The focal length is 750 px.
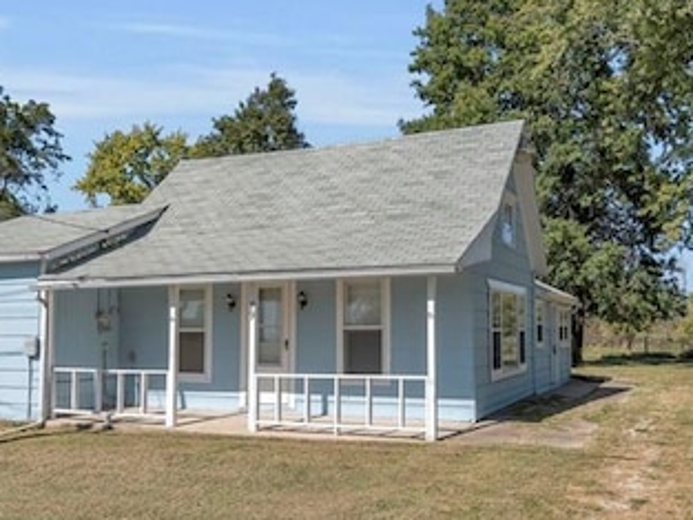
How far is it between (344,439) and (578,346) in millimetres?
22488

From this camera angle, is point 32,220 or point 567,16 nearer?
point 32,220

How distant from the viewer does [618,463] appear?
8478 mm

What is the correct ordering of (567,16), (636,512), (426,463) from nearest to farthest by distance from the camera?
1. (636,512)
2. (426,463)
3. (567,16)

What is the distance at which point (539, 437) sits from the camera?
1025cm

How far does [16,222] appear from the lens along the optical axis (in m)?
16.5

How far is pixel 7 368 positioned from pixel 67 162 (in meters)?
34.1

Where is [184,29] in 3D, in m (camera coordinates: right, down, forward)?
(-3.29, -4.73, 16.23)

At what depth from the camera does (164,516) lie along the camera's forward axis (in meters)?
6.54

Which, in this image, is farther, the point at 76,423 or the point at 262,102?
the point at 262,102

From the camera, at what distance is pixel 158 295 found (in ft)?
45.1

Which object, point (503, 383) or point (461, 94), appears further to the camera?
point (461, 94)

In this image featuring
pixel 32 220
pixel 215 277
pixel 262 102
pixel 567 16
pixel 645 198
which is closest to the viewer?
pixel 215 277

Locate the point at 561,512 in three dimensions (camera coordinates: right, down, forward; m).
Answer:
(1.88, 2.21, 6.33)

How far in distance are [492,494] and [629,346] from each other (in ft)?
111

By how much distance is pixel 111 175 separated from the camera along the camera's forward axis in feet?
131

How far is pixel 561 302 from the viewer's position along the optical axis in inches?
703

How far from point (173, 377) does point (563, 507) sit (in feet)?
23.5

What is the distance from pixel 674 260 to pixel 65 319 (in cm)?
2372

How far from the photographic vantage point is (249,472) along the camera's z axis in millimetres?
8398

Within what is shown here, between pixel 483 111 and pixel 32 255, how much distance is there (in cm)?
1972

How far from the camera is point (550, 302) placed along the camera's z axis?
17403 mm

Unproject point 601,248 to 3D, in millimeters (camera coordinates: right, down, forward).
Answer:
(9432, -396, 27165)
